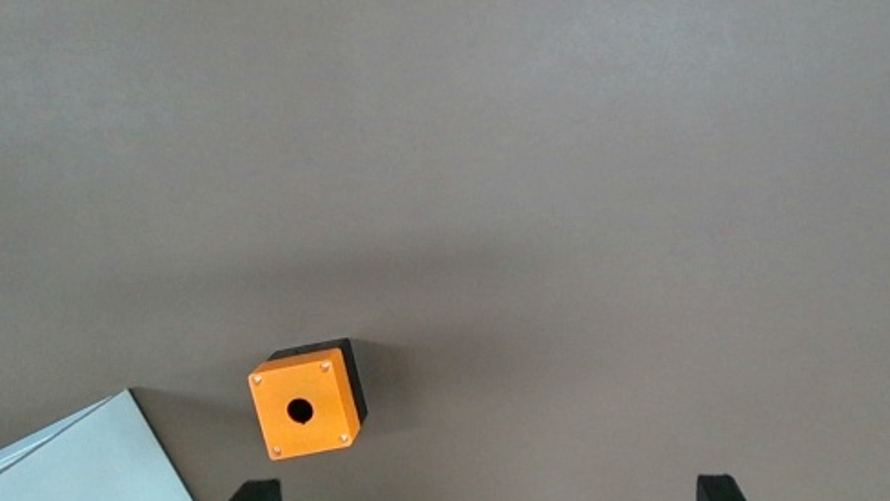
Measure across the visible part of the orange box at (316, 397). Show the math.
Actual span ≈ 8.5 cm
Opposite edges: (257, 411), (360, 388)
Span in the image = √((360 - 257)² + (411 - 388)²) = 106 px
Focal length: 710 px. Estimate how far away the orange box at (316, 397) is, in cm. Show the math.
Distance from the camera = focal length · actual span / span in the image = 710 · 8.5 / 106 = 56.9 cm
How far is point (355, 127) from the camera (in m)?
0.61
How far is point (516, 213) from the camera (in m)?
0.62
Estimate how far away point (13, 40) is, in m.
0.60
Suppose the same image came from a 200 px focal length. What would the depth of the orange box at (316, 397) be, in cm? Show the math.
Distance from the camera = focal length · actual span / span in the image = 200 · 8.5 / 106 = 16.0 cm
